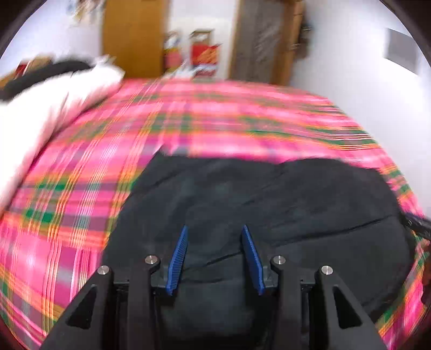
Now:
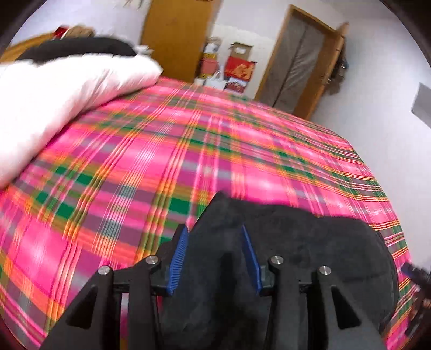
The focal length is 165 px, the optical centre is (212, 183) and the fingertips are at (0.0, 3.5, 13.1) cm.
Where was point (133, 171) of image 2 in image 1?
[99, 168]
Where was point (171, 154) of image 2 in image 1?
[132, 144]
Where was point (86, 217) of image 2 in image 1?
[63, 218]
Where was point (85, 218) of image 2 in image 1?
[62, 219]
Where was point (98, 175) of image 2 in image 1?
[70, 180]
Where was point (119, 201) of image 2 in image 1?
[88, 197]
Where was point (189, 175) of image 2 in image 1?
[149, 158]
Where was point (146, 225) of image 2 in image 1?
[111, 211]
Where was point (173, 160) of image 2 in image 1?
[134, 149]
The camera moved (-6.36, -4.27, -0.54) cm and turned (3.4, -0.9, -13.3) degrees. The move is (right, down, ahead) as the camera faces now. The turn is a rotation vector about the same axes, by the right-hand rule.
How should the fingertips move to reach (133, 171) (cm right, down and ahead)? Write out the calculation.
In image 1: (99, 168)
Lens distortion: too large to triangulate
Estimated depth ≈ 28.8 cm
Right of the camera ≈ -15.1 cm
Down from the camera ≈ -2.4 cm
Offset = (right, down, depth) - fingertips = (-15.1, -2.4, 28.8) - (0.0, 3.5, 13.1) = (-15.1, -5.9, 15.7) cm
Between the fingers? no
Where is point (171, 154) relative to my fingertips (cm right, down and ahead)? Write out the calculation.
In image 1: (132, 144)
Lens distortion: too large to triangulate
Estimated depth ≈ 34.9 cm
Right of the camera ≈ -9.1 cm
Down from the camera ≈ -6.4 cm
Offset = (right, down, depth) - fingertips = (-9.1, -6.4, 34.9) - (0.0, 3.5, 13.1) = (-9.1, -9.9, 21.8) cm
Between the fingers? no
